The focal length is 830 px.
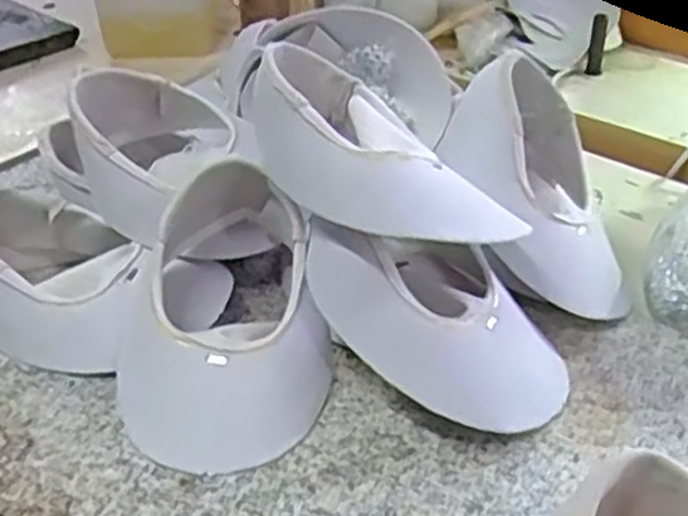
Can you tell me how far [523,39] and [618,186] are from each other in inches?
8.84

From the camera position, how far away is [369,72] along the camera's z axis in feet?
1.697

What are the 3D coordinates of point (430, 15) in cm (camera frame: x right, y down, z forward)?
(9.2, -25.6, 88.1)

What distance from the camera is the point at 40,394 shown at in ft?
1.420

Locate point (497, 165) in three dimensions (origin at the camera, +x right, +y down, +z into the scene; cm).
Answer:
(8.4, -5.1, 45.4)

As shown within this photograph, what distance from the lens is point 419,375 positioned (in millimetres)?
387

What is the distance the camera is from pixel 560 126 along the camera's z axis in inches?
20.04

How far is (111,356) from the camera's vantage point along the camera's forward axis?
43.9 cm

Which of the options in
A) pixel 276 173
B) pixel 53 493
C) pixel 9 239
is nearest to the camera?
pixel 53 493

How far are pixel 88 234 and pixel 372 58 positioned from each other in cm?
20.2

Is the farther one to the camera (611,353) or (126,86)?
(126,86)

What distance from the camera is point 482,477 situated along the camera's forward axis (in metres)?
0.381

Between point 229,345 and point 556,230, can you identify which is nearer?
point 229,345

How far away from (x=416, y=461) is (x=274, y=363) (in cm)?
8.3

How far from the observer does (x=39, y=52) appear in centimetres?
81.6

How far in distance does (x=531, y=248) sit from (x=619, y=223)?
0.619 feet

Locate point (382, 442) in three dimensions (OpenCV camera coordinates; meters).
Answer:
(0.019, 0.088, 0.400)

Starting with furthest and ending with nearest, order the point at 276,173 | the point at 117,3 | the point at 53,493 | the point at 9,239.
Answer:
the point at 117,3, the point at 9,239, the point at 276,173, the point at 53,493

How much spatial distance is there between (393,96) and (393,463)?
0.782 ft

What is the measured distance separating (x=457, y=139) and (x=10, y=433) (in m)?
0.285

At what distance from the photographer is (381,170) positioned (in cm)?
37.8

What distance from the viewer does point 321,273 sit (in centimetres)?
40.9

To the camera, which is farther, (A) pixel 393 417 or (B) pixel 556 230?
(B) pixel 556 230
